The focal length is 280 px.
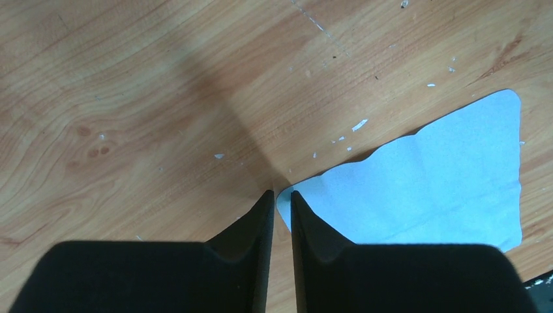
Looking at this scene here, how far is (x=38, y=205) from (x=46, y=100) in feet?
0.184

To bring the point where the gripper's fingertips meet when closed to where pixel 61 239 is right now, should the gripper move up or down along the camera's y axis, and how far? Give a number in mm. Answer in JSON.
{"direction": "down", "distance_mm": 24}

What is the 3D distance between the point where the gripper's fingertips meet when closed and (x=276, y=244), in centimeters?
3.9

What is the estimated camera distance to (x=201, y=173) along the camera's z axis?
0.140 metres

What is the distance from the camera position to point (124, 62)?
110 mm

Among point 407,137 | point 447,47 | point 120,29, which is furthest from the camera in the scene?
point 407,137

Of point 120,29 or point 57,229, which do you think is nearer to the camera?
point 120,29

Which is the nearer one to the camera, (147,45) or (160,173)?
(147,45)

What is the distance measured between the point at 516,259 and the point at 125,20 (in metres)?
0.292

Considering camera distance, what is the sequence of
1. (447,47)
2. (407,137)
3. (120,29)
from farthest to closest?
1. (407,137)
2. (447,47)
3. (120,29)

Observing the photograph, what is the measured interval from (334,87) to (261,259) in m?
0.085

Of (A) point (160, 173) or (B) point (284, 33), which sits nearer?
(B) point (284, 33)

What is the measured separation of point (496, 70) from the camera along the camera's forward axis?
5.30 inches

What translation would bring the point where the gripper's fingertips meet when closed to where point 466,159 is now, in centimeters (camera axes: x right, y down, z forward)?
(10.6, -1.8, 0.9)

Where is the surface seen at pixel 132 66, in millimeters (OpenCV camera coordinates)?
(-60, -37, 112)

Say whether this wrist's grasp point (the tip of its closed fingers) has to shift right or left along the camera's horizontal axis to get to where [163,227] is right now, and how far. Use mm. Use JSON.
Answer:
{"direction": "left", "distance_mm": 63}

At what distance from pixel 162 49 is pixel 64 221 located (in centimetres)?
10.3

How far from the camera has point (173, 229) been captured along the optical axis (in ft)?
0.504

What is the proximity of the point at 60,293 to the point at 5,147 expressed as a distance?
13.2 cm

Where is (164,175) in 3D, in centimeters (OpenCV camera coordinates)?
(-5.7, 0.8, 13.7)

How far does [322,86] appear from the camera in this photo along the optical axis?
0.415 ft

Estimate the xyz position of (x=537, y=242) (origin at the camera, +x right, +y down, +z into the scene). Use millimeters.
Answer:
(190, 62, 207)

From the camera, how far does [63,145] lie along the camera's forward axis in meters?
0.123

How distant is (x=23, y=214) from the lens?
0.136 metres

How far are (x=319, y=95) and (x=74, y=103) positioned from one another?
10.4 centimetres

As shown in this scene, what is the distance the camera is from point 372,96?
132mm

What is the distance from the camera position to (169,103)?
0.395 ft
